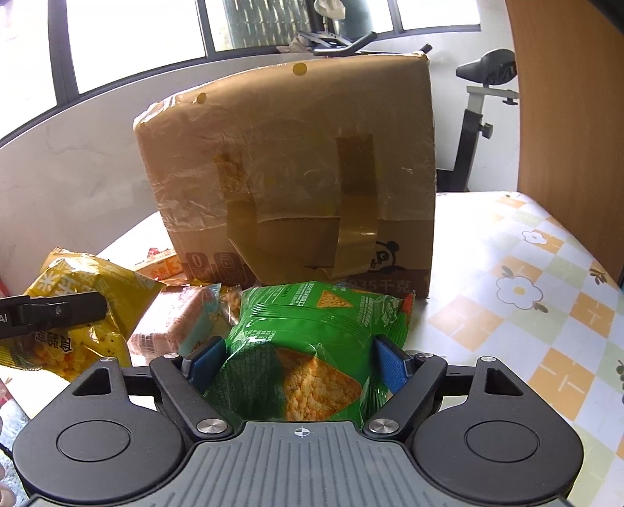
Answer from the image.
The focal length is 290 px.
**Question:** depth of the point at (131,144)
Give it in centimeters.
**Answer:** 99.6 cm

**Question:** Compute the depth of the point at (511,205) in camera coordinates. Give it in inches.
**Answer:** 16.1 in

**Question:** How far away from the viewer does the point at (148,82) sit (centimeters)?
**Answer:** 92.0 cm

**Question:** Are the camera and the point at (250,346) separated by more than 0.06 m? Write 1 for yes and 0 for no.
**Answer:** 1

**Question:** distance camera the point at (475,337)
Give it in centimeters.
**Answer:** 21.4 cm

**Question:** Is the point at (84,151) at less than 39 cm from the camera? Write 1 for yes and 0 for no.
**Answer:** 0

